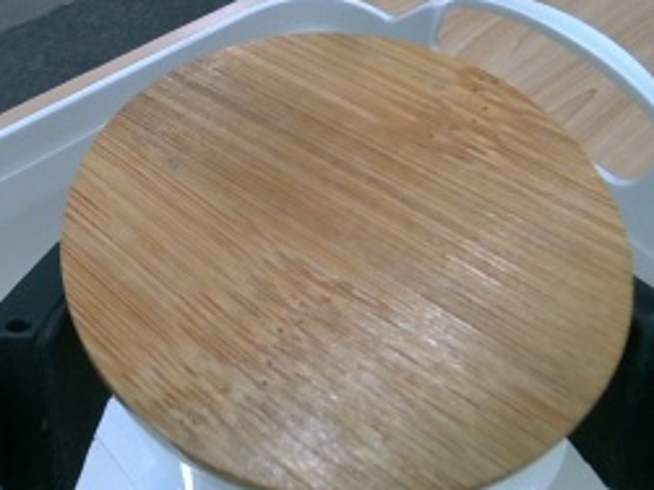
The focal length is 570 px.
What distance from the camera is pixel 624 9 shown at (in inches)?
14.16

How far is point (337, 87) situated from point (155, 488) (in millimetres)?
165

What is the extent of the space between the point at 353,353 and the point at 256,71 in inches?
1.76

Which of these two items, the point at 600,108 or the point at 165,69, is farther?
the point at 600,108

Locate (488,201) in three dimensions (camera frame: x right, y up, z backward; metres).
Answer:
(0.020, 0.005, -0.074)

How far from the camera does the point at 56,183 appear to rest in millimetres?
172

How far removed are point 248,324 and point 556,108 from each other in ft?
0.955

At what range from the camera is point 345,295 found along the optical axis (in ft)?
0.214

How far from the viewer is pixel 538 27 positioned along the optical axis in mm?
155

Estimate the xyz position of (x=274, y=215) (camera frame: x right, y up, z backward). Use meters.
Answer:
(-0.007, 0.004, -0.070)

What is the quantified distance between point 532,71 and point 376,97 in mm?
274

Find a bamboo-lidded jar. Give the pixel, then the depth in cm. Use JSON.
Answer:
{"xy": [350, 267], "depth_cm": 6.7}

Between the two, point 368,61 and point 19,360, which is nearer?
point 19,360

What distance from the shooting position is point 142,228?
0.222 feet

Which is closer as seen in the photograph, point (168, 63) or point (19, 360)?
point (19, 360)

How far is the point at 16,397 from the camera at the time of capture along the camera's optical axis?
0.065m

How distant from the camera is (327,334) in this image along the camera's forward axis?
63mm

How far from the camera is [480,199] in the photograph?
7.4cm
